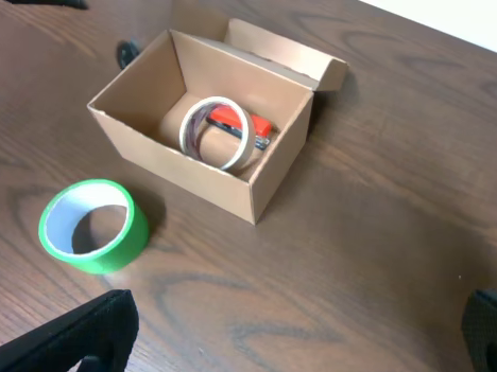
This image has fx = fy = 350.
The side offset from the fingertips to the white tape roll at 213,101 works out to 10.0cm to the left.
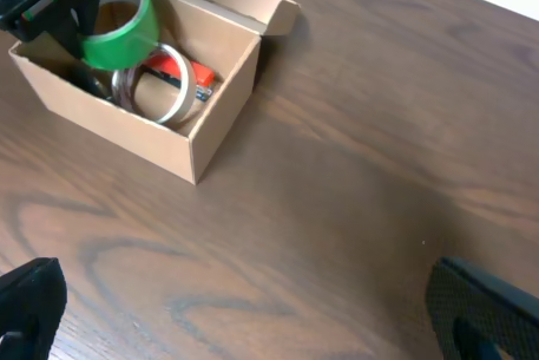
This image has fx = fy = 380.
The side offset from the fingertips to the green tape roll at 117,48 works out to 11.2cm to the left.
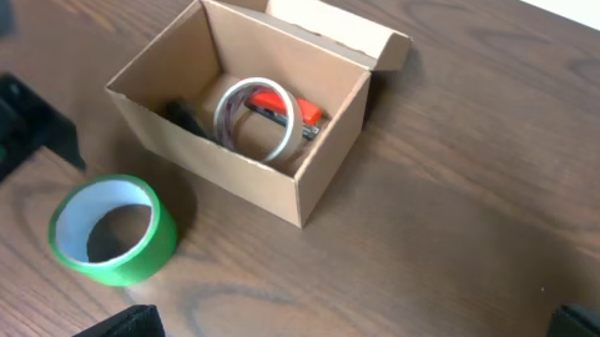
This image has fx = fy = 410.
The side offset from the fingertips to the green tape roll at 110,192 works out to 22.4cm to the left.
